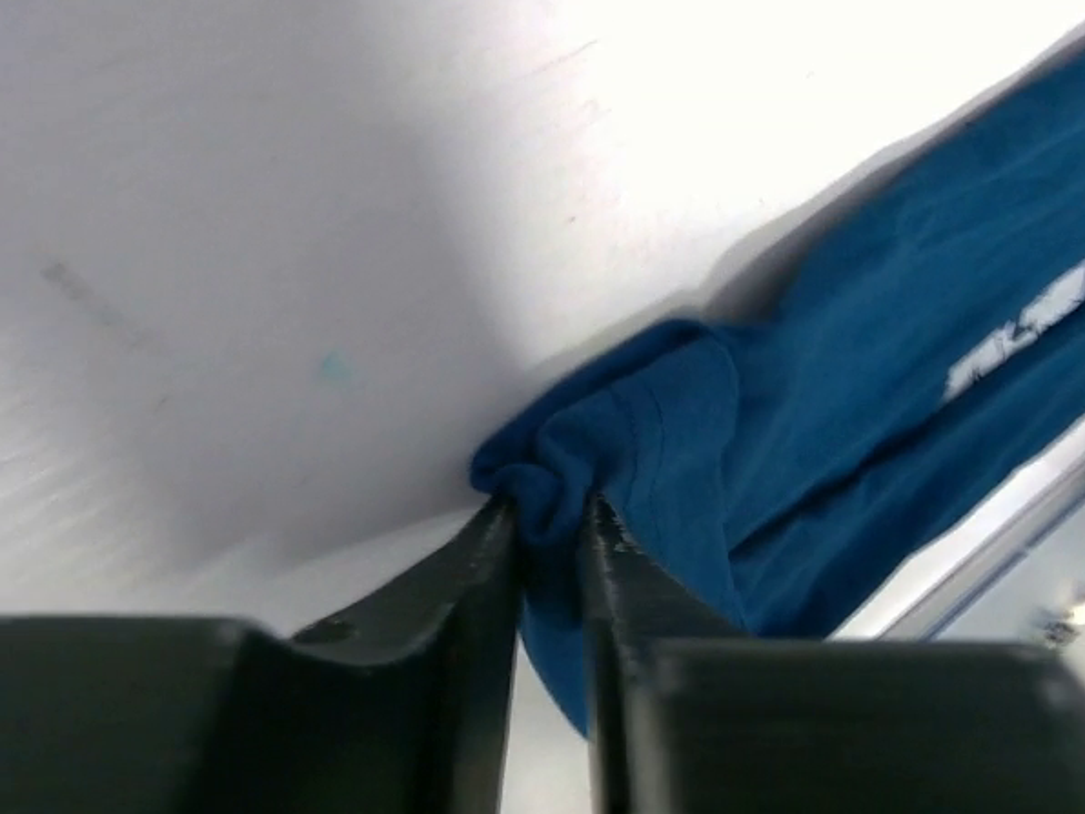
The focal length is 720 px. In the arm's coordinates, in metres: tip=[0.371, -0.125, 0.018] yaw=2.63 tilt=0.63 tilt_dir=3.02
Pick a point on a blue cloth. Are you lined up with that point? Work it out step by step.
Blue cloth: pixel (790, 450)
Spot straight below the gripper: (551, 502)
Gap right in the picture ≈ 0.082 m
Gap up in the picture ≈ -0.025 m (measured parallel to the ground, though from here the point appears above the landing spot)
Picture right, in the arm's axes = (cos(yaw), sin(yaw)) = (cos(2.63), sin(2.63)) = (-0.872, 0.490)
Picture up, in the arm's axes = (-sin(yaw), cos(yaw)) = (-0.490, -0.872)
Move = gap right × picture right + gap up × picture up = 0.082 × (-0.872, 0.490) + (-0.025) × (-0.490, -0.872) = (-0.059, 0.062) m
Target = tip + move = (0.371, -0.125) + (-0.059, 0.062) = (0.312, -0.063) m
Distance to move = √((-0.059)² + 0.062²) = 0.086 m
Lined up (within 0.02 m)? 0.086 ≥ 0.02, so no
